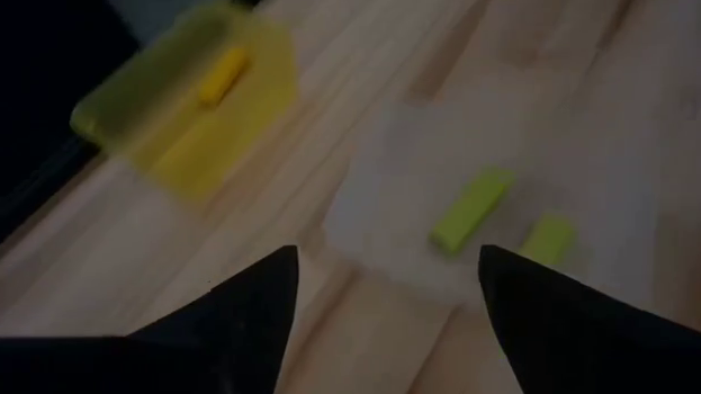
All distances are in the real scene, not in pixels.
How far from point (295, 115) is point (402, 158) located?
12.2 cm

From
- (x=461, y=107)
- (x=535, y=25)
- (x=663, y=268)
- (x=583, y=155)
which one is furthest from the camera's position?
(x=535, y=25)

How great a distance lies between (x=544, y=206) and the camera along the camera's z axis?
0.291 m

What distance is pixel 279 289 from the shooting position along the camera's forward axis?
87mm

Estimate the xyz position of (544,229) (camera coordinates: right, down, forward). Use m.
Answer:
(0.146, 0.024, 0.271)

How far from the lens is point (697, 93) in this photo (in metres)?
0.318

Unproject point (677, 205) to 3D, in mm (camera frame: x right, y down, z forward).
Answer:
(255, 7, 275)

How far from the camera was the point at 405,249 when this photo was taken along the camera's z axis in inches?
11.48

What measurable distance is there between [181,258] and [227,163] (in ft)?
0.322

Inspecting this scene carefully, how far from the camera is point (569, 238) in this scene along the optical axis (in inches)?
10.62

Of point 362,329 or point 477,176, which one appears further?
point 477,176

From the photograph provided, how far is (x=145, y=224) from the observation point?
0.340 m

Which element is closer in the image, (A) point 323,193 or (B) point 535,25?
(A) point 323,193

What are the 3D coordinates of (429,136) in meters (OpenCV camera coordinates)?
(0.074, -0.056, 0.339)

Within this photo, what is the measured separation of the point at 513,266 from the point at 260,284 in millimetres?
60

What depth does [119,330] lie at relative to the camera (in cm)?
29.5

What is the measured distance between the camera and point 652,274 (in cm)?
25.5

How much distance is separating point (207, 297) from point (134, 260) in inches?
11.87

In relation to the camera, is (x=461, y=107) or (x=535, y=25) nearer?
(x=461, y=107)

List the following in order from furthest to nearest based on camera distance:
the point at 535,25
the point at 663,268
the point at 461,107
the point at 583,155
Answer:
1. the point at 535,25
2. the point at 461,107
3. the point at 583,155
4. the point at 663,268

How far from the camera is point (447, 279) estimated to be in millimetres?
275

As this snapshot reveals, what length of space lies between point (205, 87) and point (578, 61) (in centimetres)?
38.5

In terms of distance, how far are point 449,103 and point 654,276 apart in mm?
216
